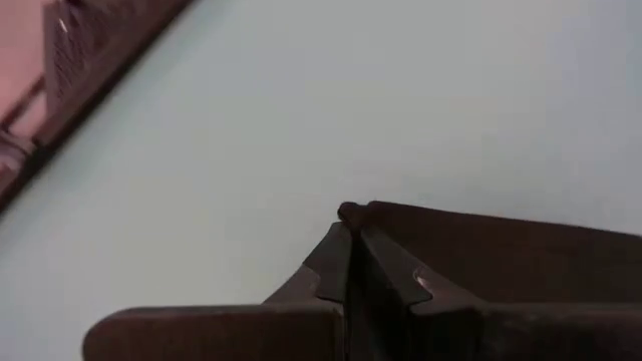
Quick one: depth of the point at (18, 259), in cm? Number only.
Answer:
24.8
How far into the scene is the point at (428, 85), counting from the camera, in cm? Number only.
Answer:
23.2
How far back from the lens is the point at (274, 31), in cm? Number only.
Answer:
26.3
